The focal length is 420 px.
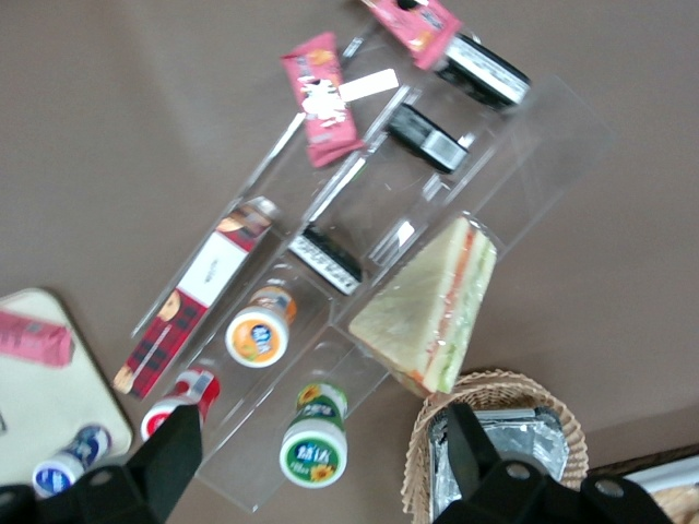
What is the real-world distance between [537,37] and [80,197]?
0.584 m

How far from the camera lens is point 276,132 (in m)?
0.504

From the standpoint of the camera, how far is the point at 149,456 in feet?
0.348

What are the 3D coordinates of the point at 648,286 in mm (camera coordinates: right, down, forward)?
(377, 31, 535)

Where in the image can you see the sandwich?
(431,308)

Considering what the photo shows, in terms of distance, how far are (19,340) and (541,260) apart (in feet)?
2.229

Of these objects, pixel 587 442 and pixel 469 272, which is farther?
pixel 587 442

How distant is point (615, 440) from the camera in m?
0.591

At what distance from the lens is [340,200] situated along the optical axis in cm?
51.9

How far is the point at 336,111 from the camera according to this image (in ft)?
1.414

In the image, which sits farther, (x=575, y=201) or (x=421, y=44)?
(x=575, y=201)

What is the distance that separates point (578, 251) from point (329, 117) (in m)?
0.350

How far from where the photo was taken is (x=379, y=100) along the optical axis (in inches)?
19.33

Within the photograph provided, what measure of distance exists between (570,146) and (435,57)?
0.202 metres

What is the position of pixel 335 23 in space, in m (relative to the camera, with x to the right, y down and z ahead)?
(-0.021, -0.271, 0.474)

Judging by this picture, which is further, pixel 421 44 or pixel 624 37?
pixel 624 37

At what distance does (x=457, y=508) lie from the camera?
0.252 feet

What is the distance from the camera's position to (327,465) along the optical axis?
13.44 inches
